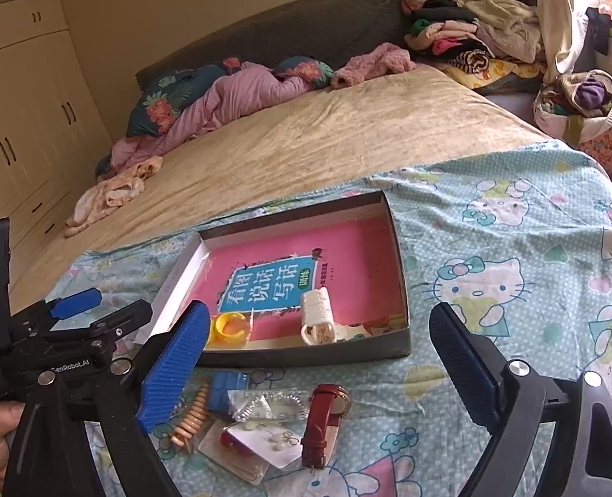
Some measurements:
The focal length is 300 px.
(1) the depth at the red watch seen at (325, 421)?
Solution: 0.18 m.
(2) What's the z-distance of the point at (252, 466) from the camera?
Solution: 0.20 m.
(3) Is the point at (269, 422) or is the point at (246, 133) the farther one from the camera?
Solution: The point at (246, 133).
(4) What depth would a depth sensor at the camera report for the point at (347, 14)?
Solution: 1.48 m.
